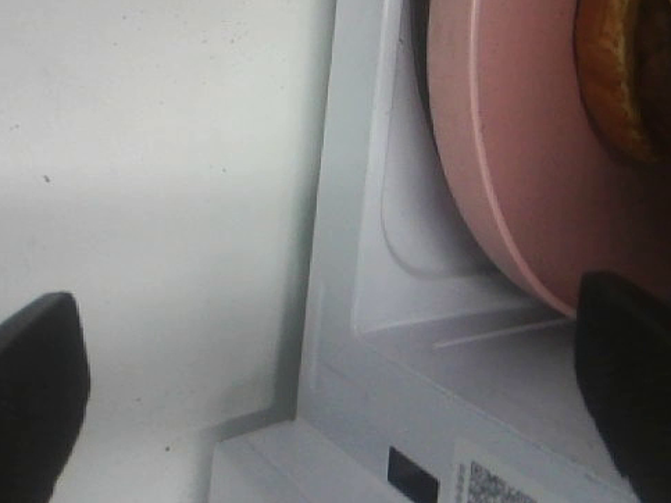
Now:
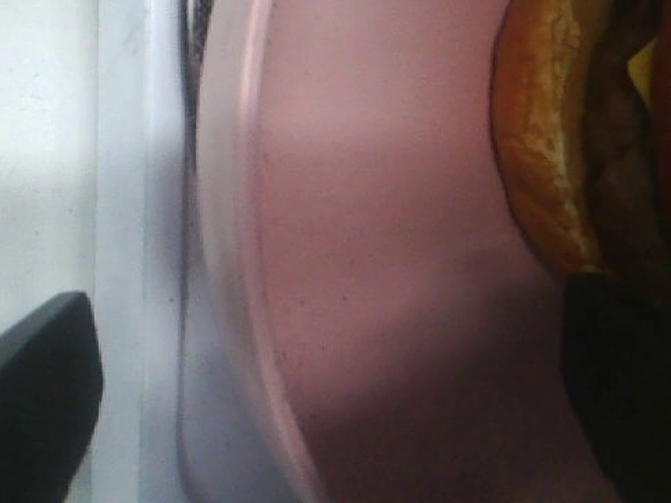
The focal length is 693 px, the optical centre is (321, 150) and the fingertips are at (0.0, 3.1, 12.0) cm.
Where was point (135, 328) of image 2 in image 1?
[365, 129]
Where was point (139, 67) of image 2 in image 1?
out of view
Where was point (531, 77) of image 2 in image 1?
[606, 1]
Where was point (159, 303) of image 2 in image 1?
[382, 113]
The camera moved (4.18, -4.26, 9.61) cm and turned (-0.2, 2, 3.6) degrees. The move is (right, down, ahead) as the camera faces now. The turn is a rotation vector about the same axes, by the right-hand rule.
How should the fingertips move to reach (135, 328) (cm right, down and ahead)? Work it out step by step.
In image 1: (365, 129)
Lens distortion: small
Without the rotation = (365, 129) rotated by (0.2, -2, -3.6) degrees = (339, 125)
Shift in x = 339 - 135 = 204 px
Pixels from centre = 339 - 321 = 18 px
Depth = (focal length · move right - pixels from centre · move ahead) / shift = (693 · 4.18 - 18 · 9.61) / 204 = (2896.74 - 172.98) / 204 = 2723.76 / 204 = 13.4 cm
Right of the camera = (x - centre x) · depth / focal length = (135 - 321) · 13.4 / 693 = -3.6 cm
Down from the camera = (y - centre y) · depth / focal length = (328 - 150) · 13.4 / 693 = 3.4 cm
From the fingertips = (right, down, depth) - fingertips = (-3.6, 3.4, 13.4) - (0.0, 3.1, 12.0) = (-3.6, 0.3, 1.4) cm
Is that point where the fingertips would close? maybe
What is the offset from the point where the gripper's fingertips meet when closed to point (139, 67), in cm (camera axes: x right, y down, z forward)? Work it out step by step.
In image 1: out of view, so can't triangulate
Depth ≈ 12.7 cm
Right of the camera = (x - centre x) · depth / focal length = (139 - 321) · 12.7 / 693 = -3.3 cm
Down from the camera = (y - centre y) · depth / focal length = (67 - 150) · 12.7 / 693 = -1.5 cm
From the fingertips = (right, down, depth) - fingertips = (-3.3, -1.5, 12.7) - (0.0, 3.1, 12.0) = (-3.3, -4.6, 0.7) cm
Is that point where the fingertips would close? no
